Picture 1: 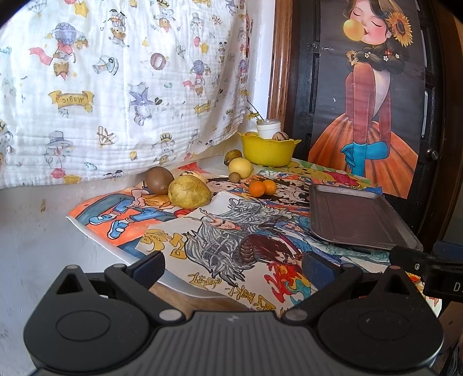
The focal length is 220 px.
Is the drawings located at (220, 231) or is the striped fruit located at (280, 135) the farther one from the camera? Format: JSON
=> {"estimate": "striped fruit"}
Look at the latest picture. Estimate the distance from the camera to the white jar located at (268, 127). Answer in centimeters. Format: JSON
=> {"estimate_cm": 66.1}
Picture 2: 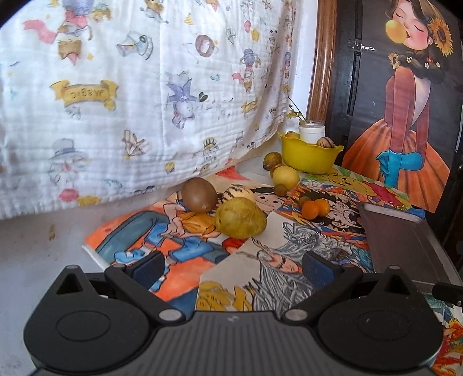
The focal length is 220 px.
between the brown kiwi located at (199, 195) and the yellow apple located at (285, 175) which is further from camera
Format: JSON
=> {"estimate": "yellow apple"}
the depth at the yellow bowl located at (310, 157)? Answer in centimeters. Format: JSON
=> {"estimate_cm": 57.9}
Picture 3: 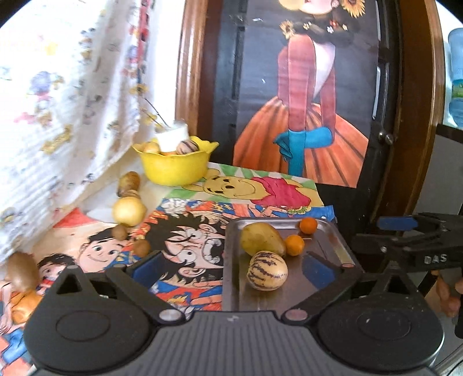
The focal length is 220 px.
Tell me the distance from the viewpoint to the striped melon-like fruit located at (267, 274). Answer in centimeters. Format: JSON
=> {"estimate_cm": 23.9}
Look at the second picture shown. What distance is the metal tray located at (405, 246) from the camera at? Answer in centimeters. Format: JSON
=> {"estimate_cm": 30.9}
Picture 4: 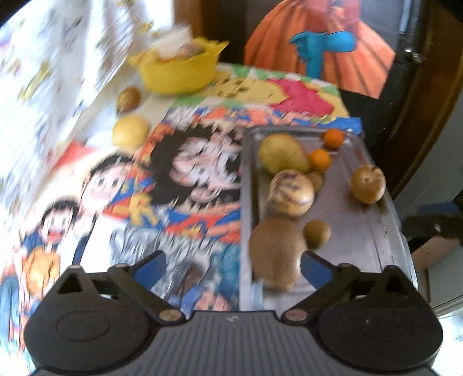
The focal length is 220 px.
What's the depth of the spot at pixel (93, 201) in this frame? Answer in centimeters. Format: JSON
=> {"estimate_cm": 25.3}
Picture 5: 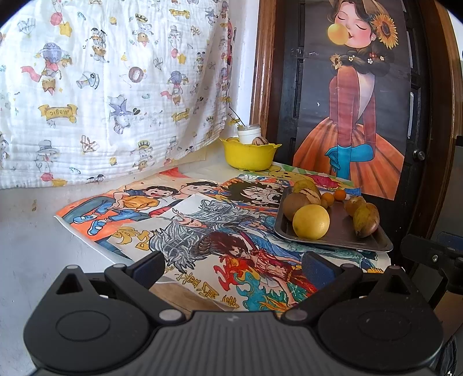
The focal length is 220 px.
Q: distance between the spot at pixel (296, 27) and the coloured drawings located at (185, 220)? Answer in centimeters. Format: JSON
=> {"estimate_cm": 113.9}
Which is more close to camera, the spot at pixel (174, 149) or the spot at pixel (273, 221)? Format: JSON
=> {"estimate": "spot at pixel (273, 221)"}
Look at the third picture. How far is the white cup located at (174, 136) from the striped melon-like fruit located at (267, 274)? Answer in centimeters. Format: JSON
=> {"estimate_cm": 37.9}
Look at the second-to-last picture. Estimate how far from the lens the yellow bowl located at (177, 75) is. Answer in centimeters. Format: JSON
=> {"estimate_cm": 36.0}
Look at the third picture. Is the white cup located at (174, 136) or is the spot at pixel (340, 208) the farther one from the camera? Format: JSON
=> {"estimate": "spot at pixel (340, 208)"}
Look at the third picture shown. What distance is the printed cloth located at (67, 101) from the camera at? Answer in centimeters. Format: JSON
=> {"estimate_cm": 23.0}
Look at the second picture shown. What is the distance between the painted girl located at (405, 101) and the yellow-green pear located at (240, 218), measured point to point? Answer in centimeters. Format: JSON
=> {"estimate_cm": 99.3}
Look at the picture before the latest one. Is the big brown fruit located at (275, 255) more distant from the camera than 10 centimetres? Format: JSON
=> {"estimate": true}
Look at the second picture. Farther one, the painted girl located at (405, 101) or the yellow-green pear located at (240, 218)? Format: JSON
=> {"estimate": "painted girl"}
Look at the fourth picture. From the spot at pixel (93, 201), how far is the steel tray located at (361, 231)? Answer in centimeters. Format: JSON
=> {"estimate_cm": 35.7}
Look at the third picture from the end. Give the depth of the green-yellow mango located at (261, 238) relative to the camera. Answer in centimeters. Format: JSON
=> {"estimate_cm": 29.6}
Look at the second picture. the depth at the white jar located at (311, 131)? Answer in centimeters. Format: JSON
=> {"estimate_cm": 57.3}
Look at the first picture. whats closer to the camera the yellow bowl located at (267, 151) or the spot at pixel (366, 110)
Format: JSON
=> {"estimate": "yellow bowl located at (267, 151)"}
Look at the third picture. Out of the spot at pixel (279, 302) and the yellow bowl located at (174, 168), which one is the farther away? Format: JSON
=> {"estimate": "yellow bowl located at (174, 168)"}
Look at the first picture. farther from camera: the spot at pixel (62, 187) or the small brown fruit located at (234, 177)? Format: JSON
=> {"estimate": "small brown fruit located at (234, 177)"}
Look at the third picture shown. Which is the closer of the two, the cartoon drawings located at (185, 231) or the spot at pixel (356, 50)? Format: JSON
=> {"estimate": "cartoon drawings located at (185, 231)"}
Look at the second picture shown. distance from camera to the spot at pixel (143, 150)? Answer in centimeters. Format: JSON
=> {"estimate_cm": 22.8}
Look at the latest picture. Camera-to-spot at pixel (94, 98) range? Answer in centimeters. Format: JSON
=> {"estimate_cm": 28.1}
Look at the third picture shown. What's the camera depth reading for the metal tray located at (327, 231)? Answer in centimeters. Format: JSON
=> {"estimate_cm": 37.6}
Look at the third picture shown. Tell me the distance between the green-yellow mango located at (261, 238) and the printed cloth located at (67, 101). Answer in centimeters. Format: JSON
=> {"estimate_cm": 36.9}
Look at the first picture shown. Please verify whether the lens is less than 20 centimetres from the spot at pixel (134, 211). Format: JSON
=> {"estimate": false}
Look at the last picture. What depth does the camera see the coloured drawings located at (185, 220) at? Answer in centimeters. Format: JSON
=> {"estimate_cm": 34.1}
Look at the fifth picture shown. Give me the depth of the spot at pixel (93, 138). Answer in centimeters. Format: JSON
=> {"estimate_cm": 30.3}
